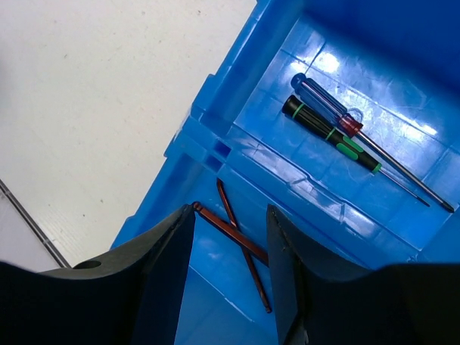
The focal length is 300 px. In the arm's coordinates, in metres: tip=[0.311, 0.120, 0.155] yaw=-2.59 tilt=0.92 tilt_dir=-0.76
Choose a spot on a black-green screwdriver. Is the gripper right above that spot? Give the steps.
Black-green screwdriver: pixel (295, 108)
Where the gripper would land: (249, 206)
Gap right in the picture ≈ 0.014 m
Gap up in the picture ≈ 0.078 m
Picture right, in the arm's axes = (cos(yaw), sin(yaw)) = (cos(-2.59), sin(-2.59)) = (-0.852, -0.524)
Picture up, in the arm's axes = (-sin(yaw), cos(yaw)) = (0.524, -0.852)
Move = gap right × picture right + gap up × picture up = 0.014 × (-0.852, -0.524) + 0.078 × (0.524, -0.852) = (0.029, -0.074) m
New position = tip + move = (0.311, 0.120) + (0.029, -0.074) = (0.340, 0.046) m
Distance to move = √(0.029² + (-0.074)²) = 0.079 m
Lined up (within 0.02 m)? 0.079 ≥ 0.02, so no
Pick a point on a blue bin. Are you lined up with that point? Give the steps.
Blue bin: pixel (397, 57)
Where the gripper would land: (249, 206)
Gap right in the picture ≈ 0.097 m
Gap up in the picture ≈ 0.118 m
Picture right, in the arm's axes = (cos(yaw), sin(yaw)) = (cos(-2.59), sin(-2.59)) = (-0.852, -0.524)
Picture up, in the arm's axes = (-sin(yaw), cos(yaw)) = (0.524, -0.852)
Move = gap right × picture right + gap up × picture up = 0.097 × (-0.852, -0.524) + 0.118 × (0.524, -0.852) = (-0.021, -0.151) m
New position = tip + move = (0.311, 0.120) + (-0.021, -0.151) = (0.290, -0.031) m
Distance to move = √((-0.021)² + (-0.151)²) = 0.152 m
Lined up (within 0.02 m)? 0.152 ≥ 0.02, so no
